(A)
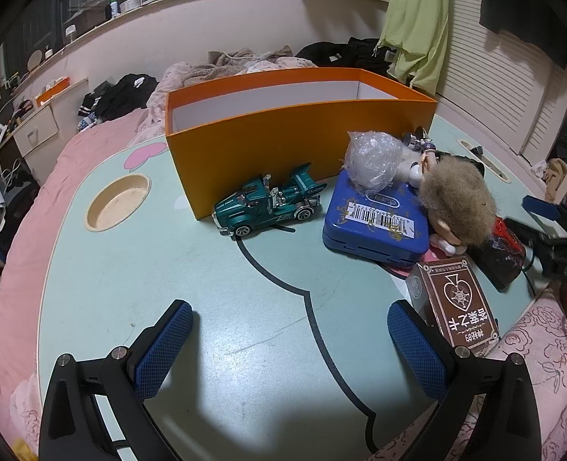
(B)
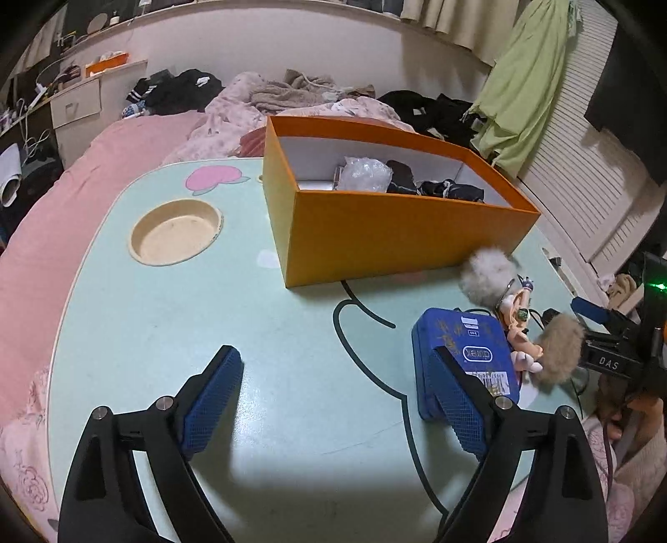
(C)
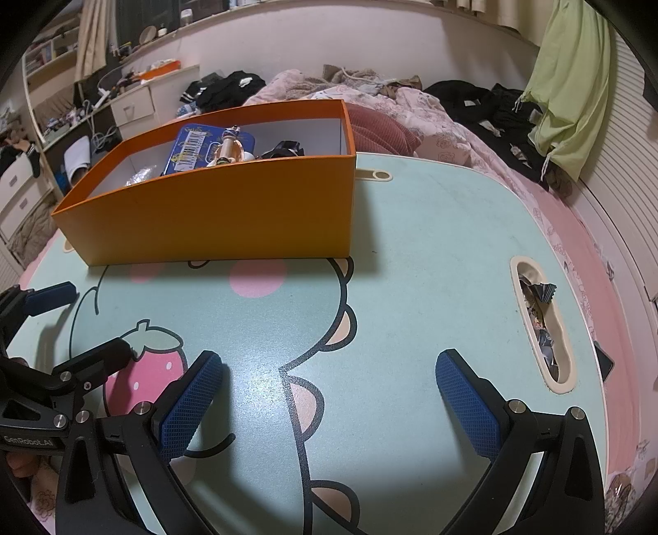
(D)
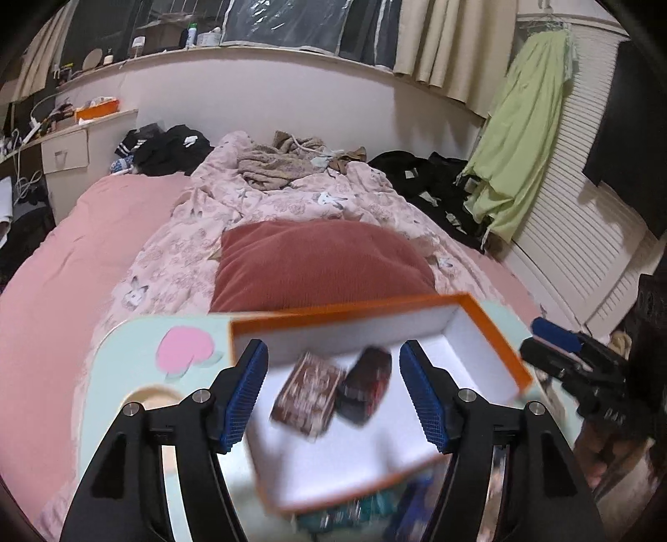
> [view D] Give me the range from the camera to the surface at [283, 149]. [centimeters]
~102.1 cm
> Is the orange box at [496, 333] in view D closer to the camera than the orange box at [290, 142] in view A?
no
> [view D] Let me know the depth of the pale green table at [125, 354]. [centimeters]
~17.4 cm
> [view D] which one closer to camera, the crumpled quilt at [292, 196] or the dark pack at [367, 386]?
the dark pack
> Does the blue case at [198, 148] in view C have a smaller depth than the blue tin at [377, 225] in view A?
no
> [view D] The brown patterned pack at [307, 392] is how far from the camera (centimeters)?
~17.7 cm
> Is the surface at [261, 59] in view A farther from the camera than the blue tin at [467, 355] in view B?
yes
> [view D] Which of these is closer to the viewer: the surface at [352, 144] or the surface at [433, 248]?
the surface at [433, 248]
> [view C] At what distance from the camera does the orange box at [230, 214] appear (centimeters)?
~12.1 cm
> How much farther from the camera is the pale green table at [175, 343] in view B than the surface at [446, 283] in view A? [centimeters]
2.0 cm
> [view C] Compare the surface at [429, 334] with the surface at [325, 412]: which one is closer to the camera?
the surface at [325, 412]
